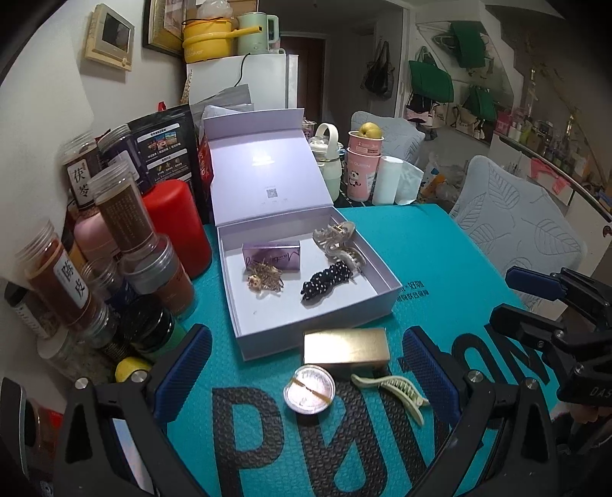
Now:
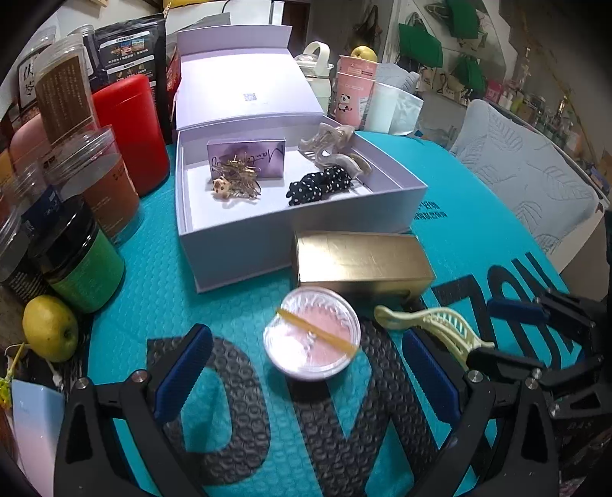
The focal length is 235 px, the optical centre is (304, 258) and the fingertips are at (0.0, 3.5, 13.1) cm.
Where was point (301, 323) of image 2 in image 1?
[303, 385]
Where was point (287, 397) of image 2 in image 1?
[295, 422]
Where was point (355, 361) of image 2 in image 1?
[336, 405]
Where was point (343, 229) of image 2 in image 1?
[336, 326]
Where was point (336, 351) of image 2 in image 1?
[321, 401]
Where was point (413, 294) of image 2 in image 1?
[377, 367]
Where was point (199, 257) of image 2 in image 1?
[245, 344]
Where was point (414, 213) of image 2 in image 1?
[397, 297]
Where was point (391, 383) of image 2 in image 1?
[357, 419]
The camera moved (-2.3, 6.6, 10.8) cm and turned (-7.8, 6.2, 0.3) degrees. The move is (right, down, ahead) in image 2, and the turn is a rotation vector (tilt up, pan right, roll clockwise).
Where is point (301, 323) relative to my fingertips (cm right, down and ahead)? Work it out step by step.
Same point in image 1: (303, 385)
Lens distortion: too large to triangulate
Estimated depth ≈ 12.5 cm
Right of the camera = (x − centre x) × depth / focal length = (301 − 304) × 12.5 / 235 = -0.2 cm
Down from the camera = (y − centre y) × depth / focal length = (323 − 258) × 12.5 / 235 = 3.5 cm
From the fingertips = (right, down, depth) − fingertips = (-0.2, 3.5, 12.5) − (0.0, 3.5, 13.1) = (-0.2, 0.0, -0.6) cm
Between the fingers? yes
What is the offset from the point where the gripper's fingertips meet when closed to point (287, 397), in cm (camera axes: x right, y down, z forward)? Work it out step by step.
Same point in image 1: (295, 422)
Lens distortion: too large to triangulate
Estimated depth ≈ 12.6 cm
Right of the camera ≈ -1.1 cm
Down from the camera ≈ 8.5 cm
From the fingertips = (right, down, depth) − fingertips = (-1.1, 8.5, 12.6) − (0.0, 3.5, 13.1) = (-1.1, 5.0, -0.5) cm
Between the fingers? no
